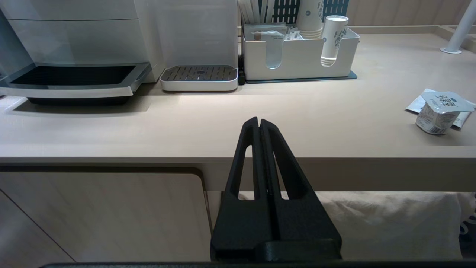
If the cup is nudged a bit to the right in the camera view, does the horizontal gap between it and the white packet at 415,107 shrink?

Yes.

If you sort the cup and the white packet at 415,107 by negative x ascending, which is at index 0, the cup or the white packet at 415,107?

The white packet.

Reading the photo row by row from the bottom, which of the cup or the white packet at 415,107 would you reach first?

The white packet.

